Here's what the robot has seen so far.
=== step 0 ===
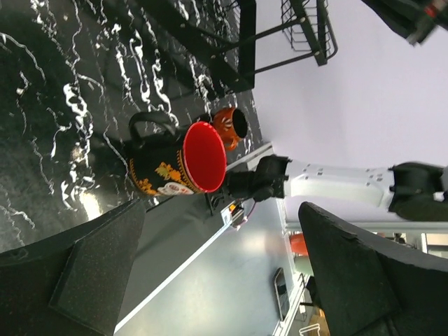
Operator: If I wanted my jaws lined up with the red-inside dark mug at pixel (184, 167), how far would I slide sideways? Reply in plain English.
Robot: Something like 5.3 centimeters left.
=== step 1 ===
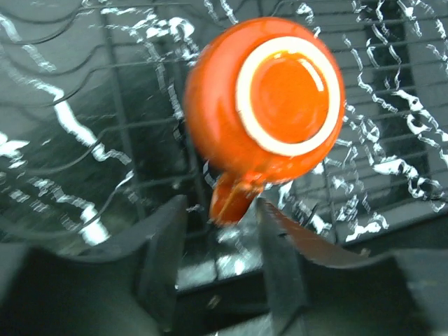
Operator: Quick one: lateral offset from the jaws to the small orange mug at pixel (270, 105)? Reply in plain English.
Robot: Looks like 2.1 centimeters right.
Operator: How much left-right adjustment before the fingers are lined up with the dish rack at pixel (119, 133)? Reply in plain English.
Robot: Looks like 6.8 centimeters left.
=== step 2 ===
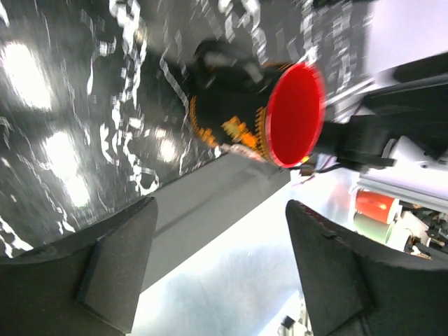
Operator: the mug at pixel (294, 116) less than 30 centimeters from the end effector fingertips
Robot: yes
